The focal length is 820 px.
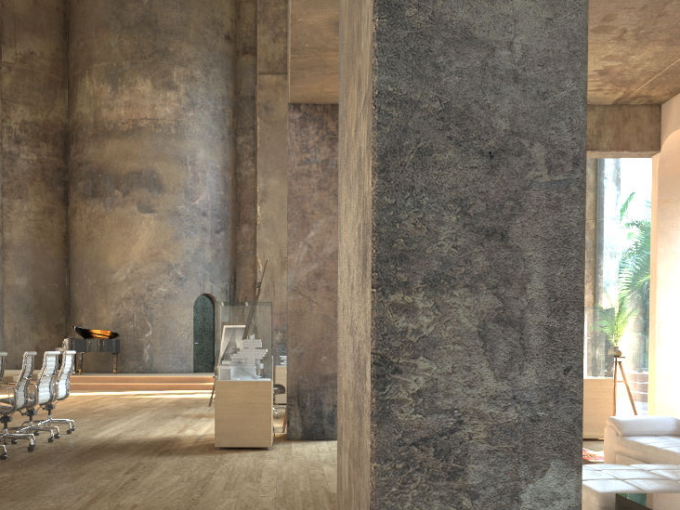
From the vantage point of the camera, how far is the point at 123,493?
224 inches

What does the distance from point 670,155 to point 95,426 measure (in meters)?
7.83

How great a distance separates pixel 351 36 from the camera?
2.36 m

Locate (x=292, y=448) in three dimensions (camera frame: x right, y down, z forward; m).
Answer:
(-0.50, 2.04, 8.47)

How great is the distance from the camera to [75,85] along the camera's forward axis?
79.0 feet

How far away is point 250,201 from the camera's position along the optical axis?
25.0 meters

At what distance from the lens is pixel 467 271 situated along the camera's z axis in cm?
173

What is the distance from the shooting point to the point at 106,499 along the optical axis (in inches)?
215

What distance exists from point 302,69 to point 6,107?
1734cm

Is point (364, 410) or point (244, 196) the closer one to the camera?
point (364, 410)

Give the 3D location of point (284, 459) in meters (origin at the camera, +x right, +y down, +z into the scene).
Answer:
(-0.52, 1.94, 7.60)

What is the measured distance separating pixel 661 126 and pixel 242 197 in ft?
54.2

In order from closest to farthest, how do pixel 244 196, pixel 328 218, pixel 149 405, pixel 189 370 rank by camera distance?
pixel 328 218, pixel 149 405, pixel 189 370, pixel 244 196

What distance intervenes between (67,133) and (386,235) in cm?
2469

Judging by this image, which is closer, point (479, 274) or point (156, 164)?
point (479, 274)

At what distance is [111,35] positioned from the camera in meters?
23.4

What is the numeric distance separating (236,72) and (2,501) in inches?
837

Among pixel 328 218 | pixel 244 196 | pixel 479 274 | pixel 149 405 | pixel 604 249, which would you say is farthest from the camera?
pixel 604 249

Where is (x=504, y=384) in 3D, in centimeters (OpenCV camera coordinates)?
(34, 27, 171)

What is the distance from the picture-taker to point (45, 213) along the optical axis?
77.4 ft

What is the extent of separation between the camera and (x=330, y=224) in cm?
951

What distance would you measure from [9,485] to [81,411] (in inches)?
285

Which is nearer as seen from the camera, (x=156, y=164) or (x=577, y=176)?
(x=577, y=176)
